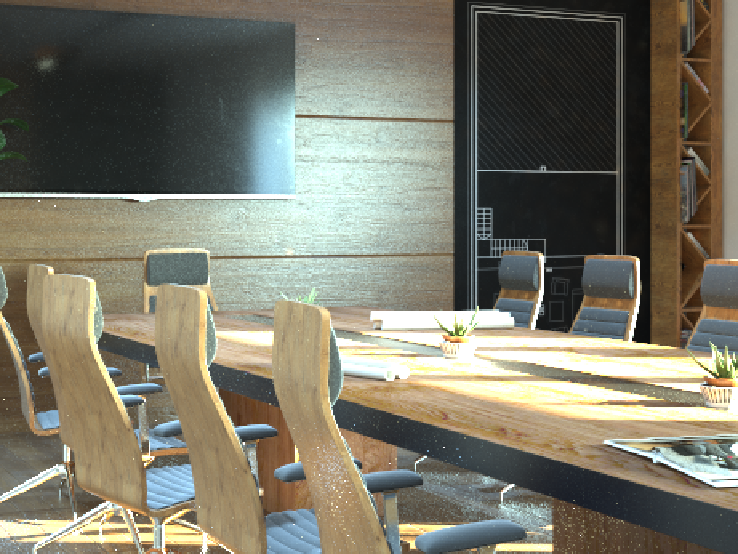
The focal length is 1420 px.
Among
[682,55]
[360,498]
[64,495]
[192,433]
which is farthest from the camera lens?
[682,55]

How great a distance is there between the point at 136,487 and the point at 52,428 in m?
1.82

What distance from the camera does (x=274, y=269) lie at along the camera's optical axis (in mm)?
9401

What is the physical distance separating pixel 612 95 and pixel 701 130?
2.36ft

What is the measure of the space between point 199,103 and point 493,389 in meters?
5.28

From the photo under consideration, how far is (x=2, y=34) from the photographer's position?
8517mm

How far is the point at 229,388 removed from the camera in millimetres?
4838

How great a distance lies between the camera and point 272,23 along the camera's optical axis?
30.4 feet

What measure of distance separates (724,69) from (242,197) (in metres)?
3.83

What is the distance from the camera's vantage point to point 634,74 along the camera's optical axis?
10.7 metres

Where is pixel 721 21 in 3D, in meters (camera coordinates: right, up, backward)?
(2.62, 1.90, -10.41)

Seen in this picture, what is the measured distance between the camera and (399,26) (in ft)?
31.9

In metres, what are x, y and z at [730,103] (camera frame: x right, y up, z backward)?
(2.68, 1.29, -10.39)

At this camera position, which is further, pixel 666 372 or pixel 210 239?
pixel 210 239

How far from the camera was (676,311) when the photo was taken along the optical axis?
1032 cm

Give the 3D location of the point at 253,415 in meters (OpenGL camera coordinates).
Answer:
(-0.52, -0.63, -6.50)

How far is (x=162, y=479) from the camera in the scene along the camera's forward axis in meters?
4.84

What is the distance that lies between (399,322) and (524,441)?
3.14 m

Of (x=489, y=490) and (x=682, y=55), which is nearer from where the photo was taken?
(x=489, y=490)

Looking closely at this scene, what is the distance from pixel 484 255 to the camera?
10.2 m

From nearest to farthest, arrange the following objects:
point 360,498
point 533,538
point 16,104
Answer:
point 360,498
point 533,538
point 16,104

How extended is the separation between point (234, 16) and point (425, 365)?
4.90 m

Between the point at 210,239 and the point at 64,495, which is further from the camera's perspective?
the point at 210,239
